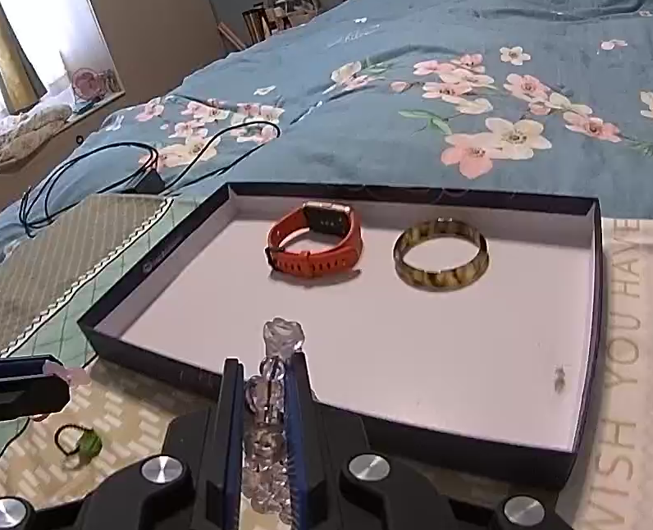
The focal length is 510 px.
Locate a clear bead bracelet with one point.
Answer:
[280,338]

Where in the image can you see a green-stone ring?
(81, 440)

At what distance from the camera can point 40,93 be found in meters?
2.225

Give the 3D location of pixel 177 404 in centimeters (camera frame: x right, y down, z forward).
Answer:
(-8.4, 8.1, 27.4)

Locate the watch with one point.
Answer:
[317, 239]

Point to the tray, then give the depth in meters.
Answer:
(435,358), 0.263 meters

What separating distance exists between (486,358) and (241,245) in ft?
0.716

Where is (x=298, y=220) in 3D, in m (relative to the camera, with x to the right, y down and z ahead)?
(-0.021, -0.034, 0.380)

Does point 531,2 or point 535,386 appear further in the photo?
point 531,2

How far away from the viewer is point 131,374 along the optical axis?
301 millimetres

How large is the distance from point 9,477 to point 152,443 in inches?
3.87

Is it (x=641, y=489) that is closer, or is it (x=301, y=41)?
(x=641, y=489)

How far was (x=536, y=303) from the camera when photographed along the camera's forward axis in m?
0.275

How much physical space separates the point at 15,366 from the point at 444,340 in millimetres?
220

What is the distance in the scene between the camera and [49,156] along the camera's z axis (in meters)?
2.048

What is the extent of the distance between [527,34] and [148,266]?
0.950 metres

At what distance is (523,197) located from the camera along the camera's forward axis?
1.038 ft

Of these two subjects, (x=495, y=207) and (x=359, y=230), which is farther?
(x=359, y=230)

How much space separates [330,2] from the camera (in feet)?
7.798

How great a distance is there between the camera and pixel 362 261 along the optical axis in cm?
34.3

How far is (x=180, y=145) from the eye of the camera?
3.037 feet
